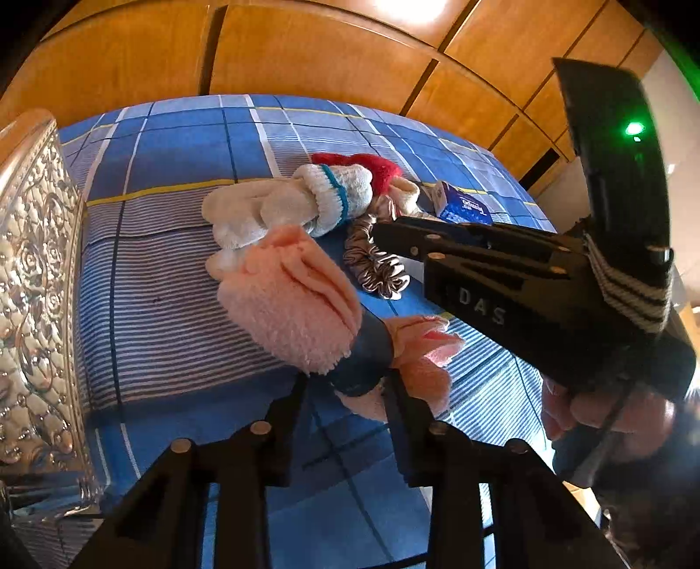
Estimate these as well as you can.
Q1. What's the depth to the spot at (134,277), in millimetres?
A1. 120

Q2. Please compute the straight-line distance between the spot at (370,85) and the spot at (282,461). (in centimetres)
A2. 53.4

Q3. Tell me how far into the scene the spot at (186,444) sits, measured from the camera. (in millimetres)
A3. 64

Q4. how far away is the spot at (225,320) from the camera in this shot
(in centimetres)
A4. 13.4

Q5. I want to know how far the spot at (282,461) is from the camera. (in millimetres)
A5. 66

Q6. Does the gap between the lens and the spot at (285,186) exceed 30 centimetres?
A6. No

